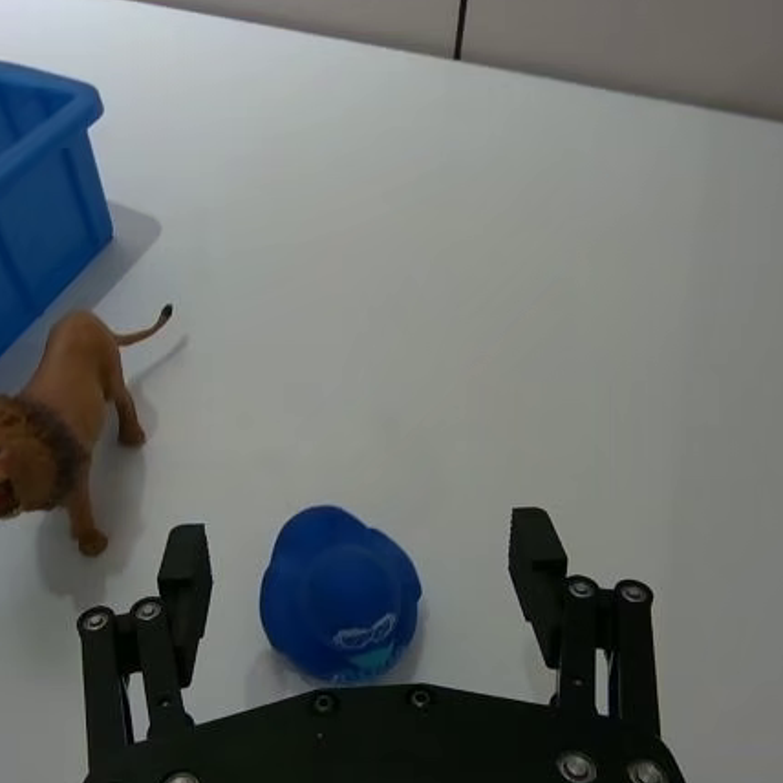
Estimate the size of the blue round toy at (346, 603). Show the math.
Physical size ≈ 4.6 cm
Endpoints: (271, 558), (410, 643)
Apparent size = √((410 - 271)² + (643 - 558)²) = 163 px
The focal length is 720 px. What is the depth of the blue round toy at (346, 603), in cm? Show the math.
Distance = focal length × physical size / apparent size = 720 × 4.6 / 163 = 20.3 cm
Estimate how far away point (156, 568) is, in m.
0.233
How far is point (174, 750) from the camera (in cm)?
10.4
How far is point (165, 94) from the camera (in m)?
0.433
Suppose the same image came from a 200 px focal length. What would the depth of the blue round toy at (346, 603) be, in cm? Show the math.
Distance = focal length × physical size / apparent size = 200 × 4.6 / 163 = 5.6 cm
